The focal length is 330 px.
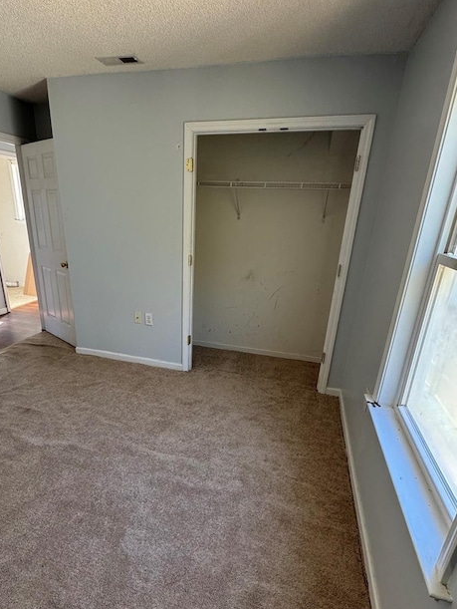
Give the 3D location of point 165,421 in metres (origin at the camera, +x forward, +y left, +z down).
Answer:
(2.27, 0.46, 0.87)

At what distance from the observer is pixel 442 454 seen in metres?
1.19

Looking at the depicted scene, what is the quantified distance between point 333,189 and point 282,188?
449 millimetres

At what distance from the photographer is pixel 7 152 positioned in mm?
4238

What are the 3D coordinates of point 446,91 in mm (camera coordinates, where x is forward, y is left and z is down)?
(1469, -843, -813)

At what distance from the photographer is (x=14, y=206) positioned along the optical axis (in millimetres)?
5426

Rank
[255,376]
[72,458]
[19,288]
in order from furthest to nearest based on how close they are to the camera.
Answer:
[19,288] > [255,376] > [72,458]

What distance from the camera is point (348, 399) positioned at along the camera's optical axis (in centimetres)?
235

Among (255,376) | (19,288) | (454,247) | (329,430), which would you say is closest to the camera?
(454,247)

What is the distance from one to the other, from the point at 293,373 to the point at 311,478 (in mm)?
1390

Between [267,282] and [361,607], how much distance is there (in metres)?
2.67

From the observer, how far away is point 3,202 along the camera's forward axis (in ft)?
17.3

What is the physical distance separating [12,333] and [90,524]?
3150 mm

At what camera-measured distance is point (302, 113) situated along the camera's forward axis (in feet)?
7.98

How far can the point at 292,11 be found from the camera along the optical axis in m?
1.86

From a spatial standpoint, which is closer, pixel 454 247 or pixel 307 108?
pixel 454 247

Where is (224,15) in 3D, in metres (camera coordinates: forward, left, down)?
(1.90, 0.04, -1.47)

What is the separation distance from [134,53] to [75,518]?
2.82 m

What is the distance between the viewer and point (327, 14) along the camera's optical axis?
189 centimetres

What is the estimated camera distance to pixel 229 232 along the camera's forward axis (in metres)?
3.47

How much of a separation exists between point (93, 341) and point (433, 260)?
2.93m

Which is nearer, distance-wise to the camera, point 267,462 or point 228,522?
point 228,522

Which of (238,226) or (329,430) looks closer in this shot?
(329,430)
